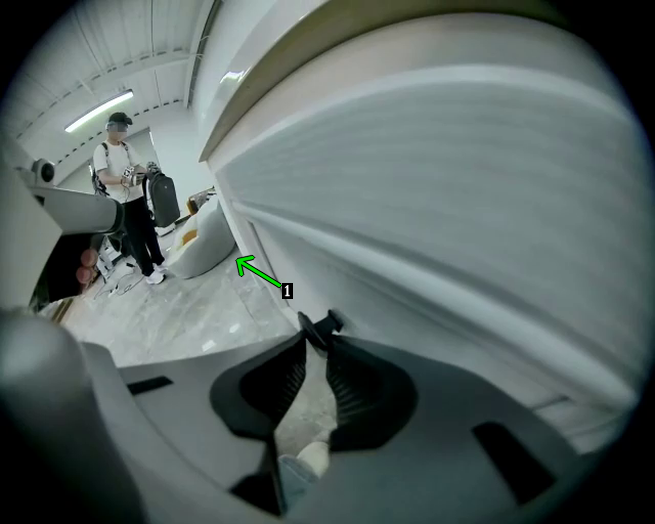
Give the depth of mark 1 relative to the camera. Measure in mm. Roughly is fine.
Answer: 1273 millimeters
